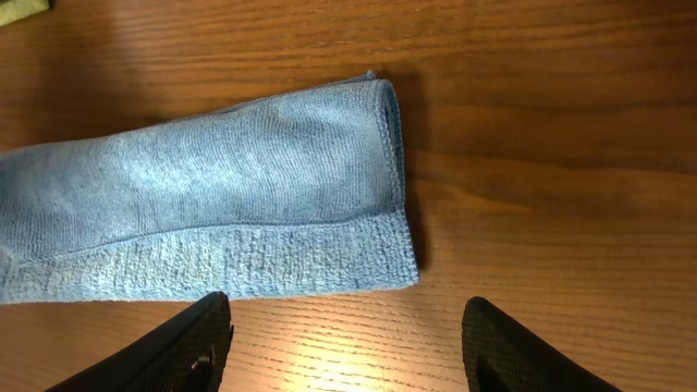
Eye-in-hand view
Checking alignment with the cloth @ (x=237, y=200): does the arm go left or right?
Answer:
left
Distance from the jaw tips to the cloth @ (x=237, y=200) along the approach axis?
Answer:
roughly 9.8cm
